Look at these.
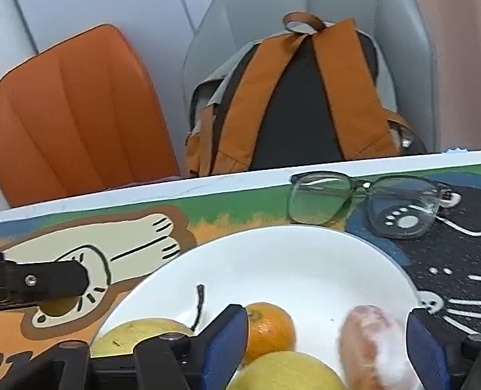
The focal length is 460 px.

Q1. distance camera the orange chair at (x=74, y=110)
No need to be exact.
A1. 111 cm

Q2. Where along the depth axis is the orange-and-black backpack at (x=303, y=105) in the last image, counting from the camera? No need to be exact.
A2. 66 cm

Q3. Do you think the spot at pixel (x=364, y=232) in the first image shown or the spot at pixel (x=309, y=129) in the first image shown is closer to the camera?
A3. the spot at pixel (x=364, y=232) in the first image shown

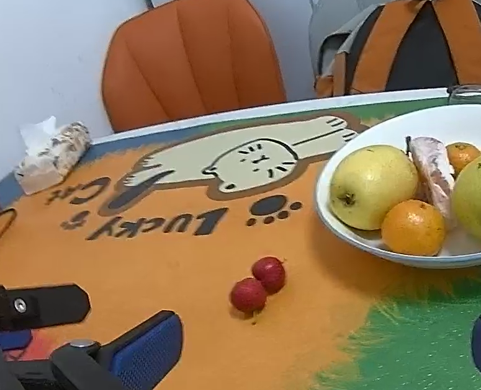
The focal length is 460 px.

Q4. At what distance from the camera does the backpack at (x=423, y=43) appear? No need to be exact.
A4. 73 cm

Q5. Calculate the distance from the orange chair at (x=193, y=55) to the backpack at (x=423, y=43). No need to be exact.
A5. 67 cm

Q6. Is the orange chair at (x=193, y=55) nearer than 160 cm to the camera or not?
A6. yep

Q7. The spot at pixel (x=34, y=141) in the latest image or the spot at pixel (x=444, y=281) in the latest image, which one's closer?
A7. the spot at pixel (x=444, y=281) in the latest image

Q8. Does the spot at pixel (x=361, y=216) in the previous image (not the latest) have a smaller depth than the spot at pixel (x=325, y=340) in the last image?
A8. nope

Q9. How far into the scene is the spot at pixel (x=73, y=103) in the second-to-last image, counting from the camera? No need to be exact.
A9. 110 cm

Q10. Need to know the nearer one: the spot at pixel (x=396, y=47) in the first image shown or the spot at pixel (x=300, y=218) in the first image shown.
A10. the spot at pixel (x=300, y=218) in the first image shown

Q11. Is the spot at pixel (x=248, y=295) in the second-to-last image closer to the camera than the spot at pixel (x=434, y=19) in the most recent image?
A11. yep

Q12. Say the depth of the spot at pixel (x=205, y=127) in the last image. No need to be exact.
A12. 68 cm

